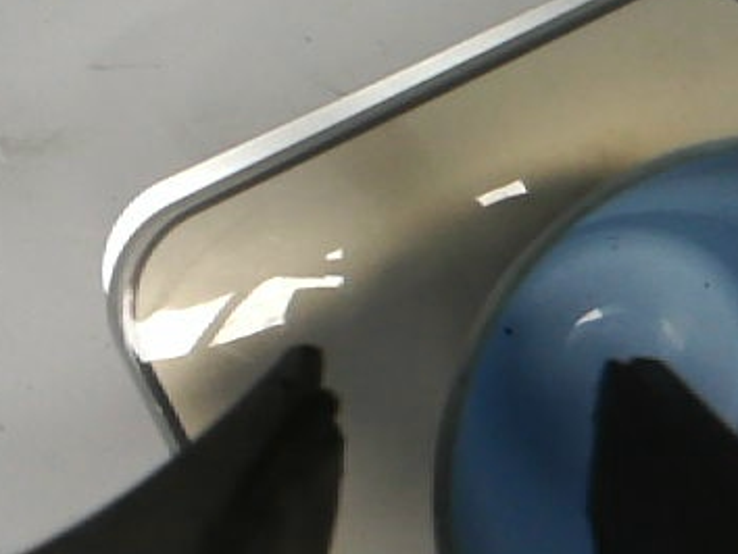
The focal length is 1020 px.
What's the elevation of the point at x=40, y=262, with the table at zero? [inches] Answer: 0.0 inches.
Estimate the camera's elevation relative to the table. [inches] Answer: 8.8 inches.
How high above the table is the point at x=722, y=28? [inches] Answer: 1.4 inches.
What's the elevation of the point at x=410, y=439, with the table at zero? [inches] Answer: 1.4 inches.
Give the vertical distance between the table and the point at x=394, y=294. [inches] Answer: 1.4 inches.
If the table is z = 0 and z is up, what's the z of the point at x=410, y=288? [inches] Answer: 1.4 inches.
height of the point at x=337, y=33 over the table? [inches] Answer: 0.0 inches.
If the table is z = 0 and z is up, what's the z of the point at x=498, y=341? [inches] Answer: 1.4 inches.
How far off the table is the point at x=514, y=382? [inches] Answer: 1.4 inches.
